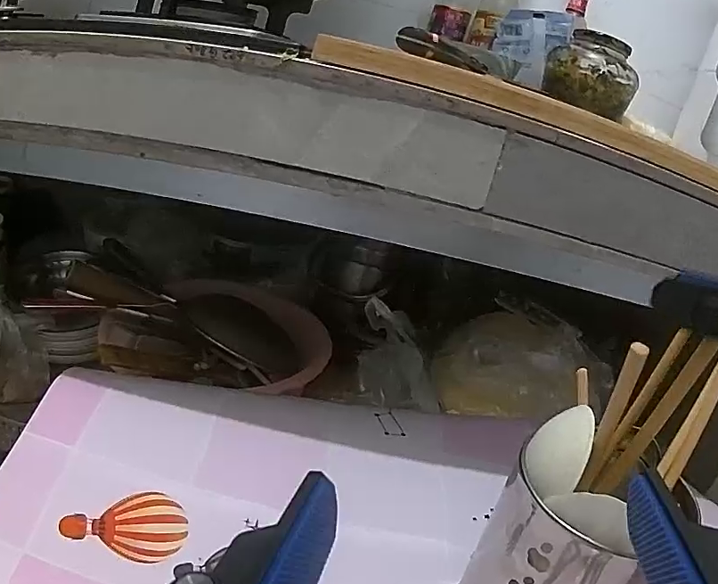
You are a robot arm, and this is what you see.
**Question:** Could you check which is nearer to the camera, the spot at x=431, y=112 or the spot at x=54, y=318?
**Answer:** The spot at x=431, y=112.

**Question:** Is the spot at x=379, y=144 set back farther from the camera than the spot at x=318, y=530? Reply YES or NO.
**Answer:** YES.

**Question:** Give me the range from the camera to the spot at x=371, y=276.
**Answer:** ~859 millimetres.

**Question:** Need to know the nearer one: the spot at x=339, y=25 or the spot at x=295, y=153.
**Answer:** The spot at x=295, y=153.

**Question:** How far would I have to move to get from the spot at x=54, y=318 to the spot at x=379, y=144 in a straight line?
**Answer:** ~486 millimetres.

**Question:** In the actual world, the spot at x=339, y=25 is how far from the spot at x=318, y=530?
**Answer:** ~876 millimetres.

